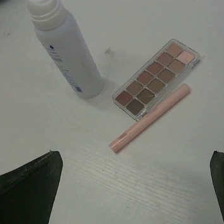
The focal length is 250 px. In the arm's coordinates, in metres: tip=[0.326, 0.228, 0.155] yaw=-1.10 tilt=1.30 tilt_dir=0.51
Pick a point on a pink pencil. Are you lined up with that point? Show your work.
Pink pencil: at (150, 117)
Going straight down, the gripper lands at: (153, 197)
Offset right in the image ~ -0.001 m
Offset up in the image ~ 0.097 m
Image right, in the arm's axes = (cos(yaw), sin(yaw)) = (cos(-1.10), sin(-1.10)) = (0.454, -0.891)
Image up, in the arm's axes = (-sin(yaw), cos(yaw)) = (0.891, 0.454)
Move = offset right * image right + offset up * image up = -0.001 * (0.454, -0.891) + 0.097 * (0.891, 0.454) = (0.086, 0.045) m
Target = tip + move = (0.326, 0.228) + (0.086, 0.045) = (0.412, 0.273) m
Distance to move = sqrt(0.086**2 + 0.045**2) = 0.097 m
Lined up (within 0.02 m)? 0.097 >= 0.02, so no
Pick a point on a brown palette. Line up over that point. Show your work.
Brown palette: at (155, 78)
Going straight down, the gripper lands at: (153, 197)
Offset right in the image ~ 0.009 m
Offset up in the image ~ 0.158 m
Image right, in the arm's axes = (cos(yaw), sin(yaw)) = (cos(-1.10), sin(-1.10)) = (0.454, -0.891)
Image up, in the arm's axes = (-sin(yaw), cos(yaw)) = (0.891, 0.454)
Move = offset right * image right + offset up * image up = 0.009 * (0.454, -0.891) + 0.158 * (0.891, 0.454) = (0.145, 0.064) m
Target = tip + move = (0.326, 0.228) + (0.145, 0.064) = (0.471, 0.292) m
Distance to move = sqrt(0.145**2 + 0.064**2) = 0.158 m
Lined up already (within 0.02 m)? 0.158 >= 0.02, so no
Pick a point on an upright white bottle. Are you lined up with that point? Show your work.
Upright white bottle: at (66, 47)
Going straight down, the gripper lands at: (153, 197)
Offset right in the image ~ -0.078 m
Offset up in the image ~ 0.137 m
Image right, in the arm's axes = (cos(yaw), sin(yaw)) = (cos(-1.10), sin(-1.10)) = (0.454, -0.891)
Image up, in the arm's axes = (-sin(yaw), cos(yaw)) = (0.891, 0.454)
Move = offset right * image right + offset up * image up = -0.078 * (0.454, -0.891) + 0.137 * (0.891, 0.454) = (0.087, 0.132) m
Target = tip + move = (0.326, 0.228) + (0.087, 0.132) = (0.413, 0.360) m
Distance to move = sqrt(0.087**2 + 0.132**2) = 0.158 m
Lined up (within 0.02 m)? 0.158 >= 0.02, so no
